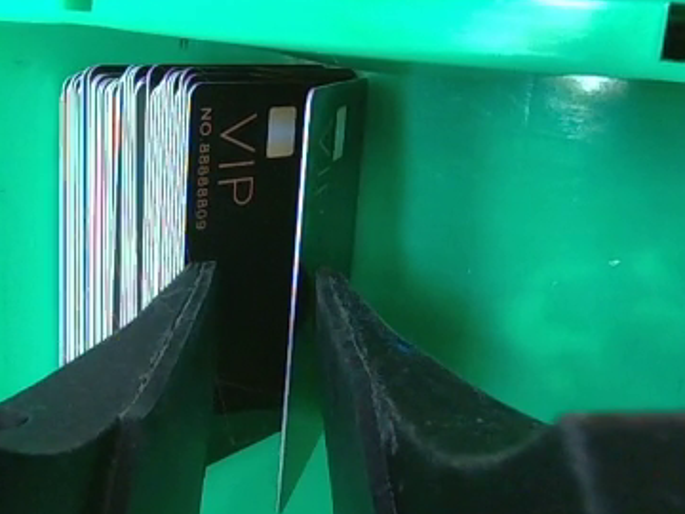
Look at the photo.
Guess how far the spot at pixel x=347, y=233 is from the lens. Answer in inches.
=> 7.1
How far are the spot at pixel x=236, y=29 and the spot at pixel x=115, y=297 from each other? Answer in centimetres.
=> 7.3
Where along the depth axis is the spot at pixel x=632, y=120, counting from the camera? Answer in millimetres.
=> 161
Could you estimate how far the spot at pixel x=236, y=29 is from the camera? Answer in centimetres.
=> 10.5
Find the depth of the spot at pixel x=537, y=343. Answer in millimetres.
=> 181
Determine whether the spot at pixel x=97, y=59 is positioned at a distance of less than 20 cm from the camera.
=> Yes
